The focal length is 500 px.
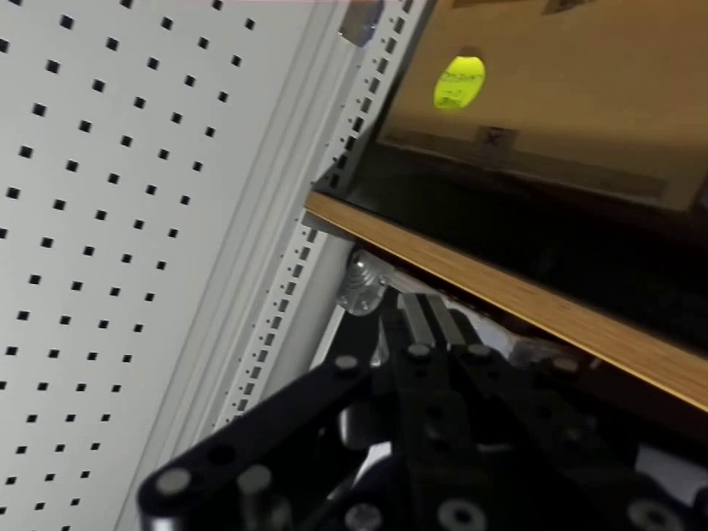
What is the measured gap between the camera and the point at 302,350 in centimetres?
68.7

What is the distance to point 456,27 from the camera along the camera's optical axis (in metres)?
0.577

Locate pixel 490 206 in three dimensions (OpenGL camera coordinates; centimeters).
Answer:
(13.3, 5.8, -50.5)

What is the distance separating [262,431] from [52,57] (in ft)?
1.274

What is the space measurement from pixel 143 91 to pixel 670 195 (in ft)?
1.365

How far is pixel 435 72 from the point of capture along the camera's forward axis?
0.586m

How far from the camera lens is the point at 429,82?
23.26 inches

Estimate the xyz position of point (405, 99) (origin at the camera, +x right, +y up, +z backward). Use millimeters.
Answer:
(62, 201, -618)

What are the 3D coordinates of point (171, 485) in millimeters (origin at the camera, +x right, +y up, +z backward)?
(-30, -36, -81)

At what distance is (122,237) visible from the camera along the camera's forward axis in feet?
1.499

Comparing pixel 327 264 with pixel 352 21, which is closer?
pixel 352 21

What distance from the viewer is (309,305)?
2.220 ft

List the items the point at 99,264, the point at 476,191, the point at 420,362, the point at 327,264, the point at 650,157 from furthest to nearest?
the point at 327,264
the point at 476,191
the point at 99,264
the point at 650,157
the point at 420,362

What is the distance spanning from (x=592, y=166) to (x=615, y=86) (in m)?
0.067

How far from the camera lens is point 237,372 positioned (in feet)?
2.078

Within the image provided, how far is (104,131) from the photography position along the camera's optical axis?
1.341 ft

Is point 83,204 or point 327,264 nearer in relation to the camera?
point 83,204

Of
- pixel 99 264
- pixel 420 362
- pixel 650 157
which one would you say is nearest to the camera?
pixel 420 362

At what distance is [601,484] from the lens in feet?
0.262

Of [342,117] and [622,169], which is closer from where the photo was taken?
[622,169]

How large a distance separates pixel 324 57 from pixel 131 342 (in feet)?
1.225

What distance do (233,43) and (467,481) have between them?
1.548 feet

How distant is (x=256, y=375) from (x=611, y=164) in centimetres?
47.5
